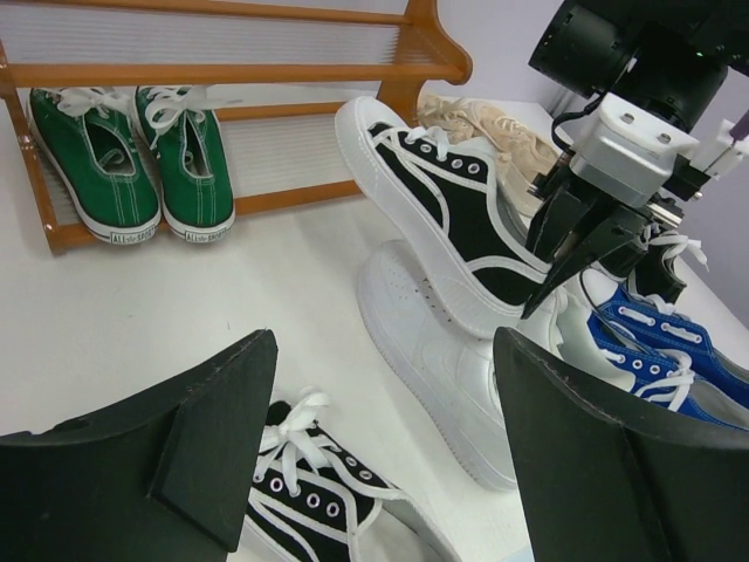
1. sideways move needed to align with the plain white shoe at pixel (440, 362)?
Maybe 0.052 meters to the right.
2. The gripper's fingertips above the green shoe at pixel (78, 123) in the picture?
No.
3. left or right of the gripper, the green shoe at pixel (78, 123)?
Left, that's it.
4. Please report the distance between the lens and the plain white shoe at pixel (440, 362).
Depth: 0.416 meters.
